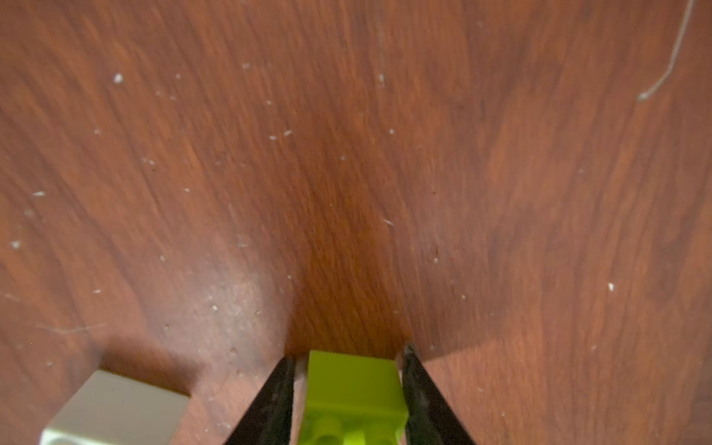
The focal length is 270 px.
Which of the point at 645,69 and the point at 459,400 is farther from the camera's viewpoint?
the point at 459,400

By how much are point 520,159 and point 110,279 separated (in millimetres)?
122

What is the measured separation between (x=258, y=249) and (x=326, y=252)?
0.76 inches

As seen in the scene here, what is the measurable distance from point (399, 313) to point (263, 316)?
43 mm

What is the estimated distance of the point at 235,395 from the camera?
95 mm

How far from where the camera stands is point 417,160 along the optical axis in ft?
0.24

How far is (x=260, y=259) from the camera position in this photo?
7.8 centimetres

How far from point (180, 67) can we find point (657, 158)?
0.429 feet

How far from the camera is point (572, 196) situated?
0.262 feet

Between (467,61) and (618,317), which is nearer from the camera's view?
(467,61)

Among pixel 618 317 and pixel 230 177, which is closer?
pixel 230 177

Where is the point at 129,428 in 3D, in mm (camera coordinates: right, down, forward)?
(-68, 58, 81)

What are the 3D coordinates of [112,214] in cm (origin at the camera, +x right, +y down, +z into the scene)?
(-6.5, -0.2, 7.2)

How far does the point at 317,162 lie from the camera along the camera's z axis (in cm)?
7.1

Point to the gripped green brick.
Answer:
(353,387)

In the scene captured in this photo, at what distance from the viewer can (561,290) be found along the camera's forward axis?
0.296ft

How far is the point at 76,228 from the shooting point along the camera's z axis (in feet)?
0.24

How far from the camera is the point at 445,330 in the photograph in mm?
92
